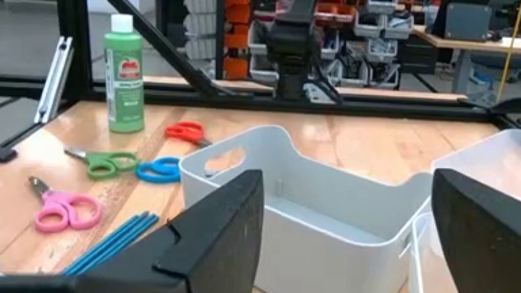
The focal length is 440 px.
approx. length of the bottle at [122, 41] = 16.0 centimeters
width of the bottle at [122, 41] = 4.4 centimeters
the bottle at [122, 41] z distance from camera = 58.7 centimeters
